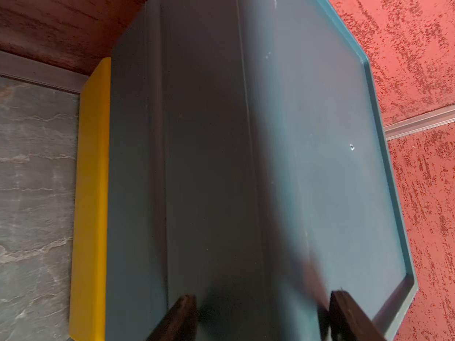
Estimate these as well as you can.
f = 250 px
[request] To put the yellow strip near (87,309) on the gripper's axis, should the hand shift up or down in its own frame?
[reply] Move the gripper down.
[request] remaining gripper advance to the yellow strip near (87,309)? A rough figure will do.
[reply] About 2 inches, forward only.
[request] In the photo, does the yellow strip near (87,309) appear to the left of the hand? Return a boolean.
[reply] true
